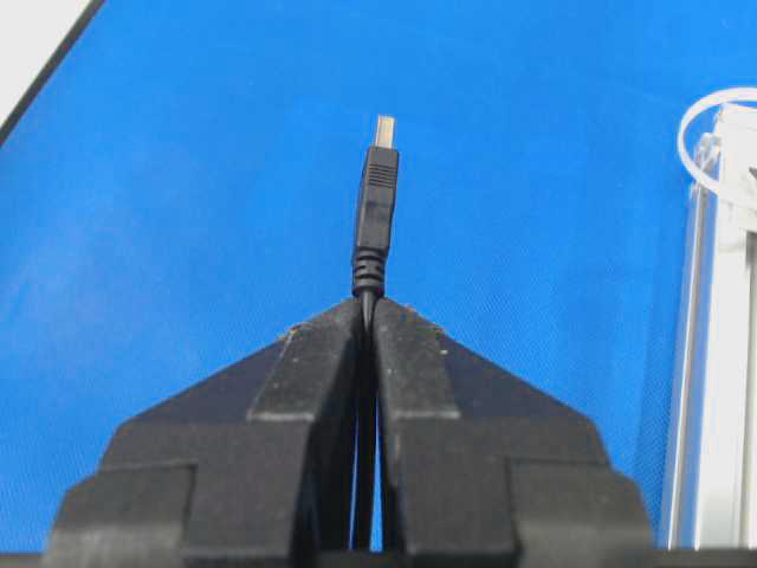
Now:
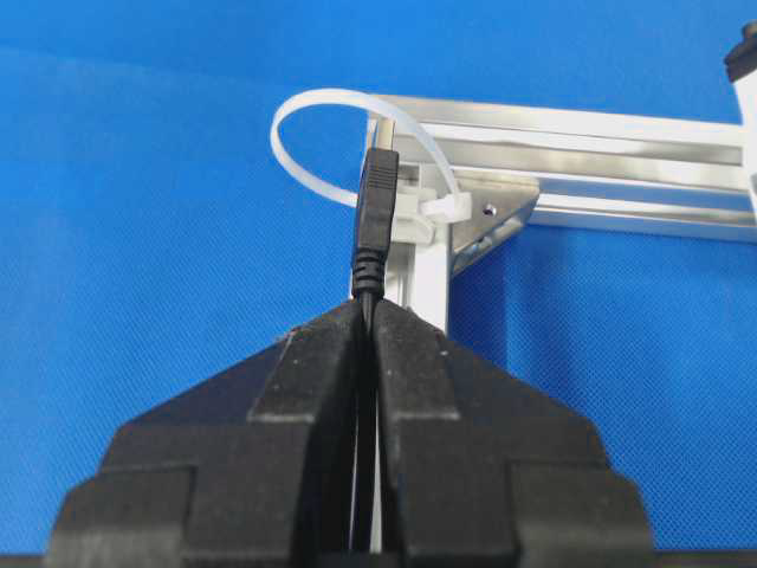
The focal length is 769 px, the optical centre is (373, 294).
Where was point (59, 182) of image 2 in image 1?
[427, 140]
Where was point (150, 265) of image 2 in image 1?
[505, 222]
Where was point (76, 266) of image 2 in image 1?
[442, 212]
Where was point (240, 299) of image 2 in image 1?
[583, 265]
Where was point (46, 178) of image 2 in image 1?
[416, 134]
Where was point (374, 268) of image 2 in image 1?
moved
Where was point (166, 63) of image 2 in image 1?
[516, 54]
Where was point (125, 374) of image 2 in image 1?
[485, 308]
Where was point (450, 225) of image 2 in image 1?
out of view
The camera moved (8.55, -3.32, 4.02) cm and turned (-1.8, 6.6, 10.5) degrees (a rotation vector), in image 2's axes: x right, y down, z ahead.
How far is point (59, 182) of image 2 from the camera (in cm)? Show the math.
In image 1: (427, 140)
Lens distortion: small
Corrected for the turn = (427, 140) rotated by (1.8, -6.6, -10.5) degrees = (307, 115)
Shift in x = 307 - 59 = 248 px
Pixels from centre = 307 - 373 = -66 px
Depth = (focal length * move right - pixels from centre * move ahead) / shift = (769 * 8.55 - (-66) * 4.02) / 248 = (6574.95 - (-265.32)) / 248 = 6840.27 / 248 = 27.6 cm
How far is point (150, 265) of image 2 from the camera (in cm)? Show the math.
In image 1: (505, 222)
Lens distortion: small
Corrected for the turn = (505, 222) rotated by (1.8, -6.6, -10.5) degrees = (399, 184)
Shift in x = 399 - 150 = 249 px
Pixels from centre = 399 - 373 = 26 px
Depth = (focal length * move right - pixels from centre * move ahead) / shift = (769 * 8.55 - 26 * 4.02) / 249 = (6574.95 - 104.52) / 249 = 6470.43 / 249 = 26.0 cm
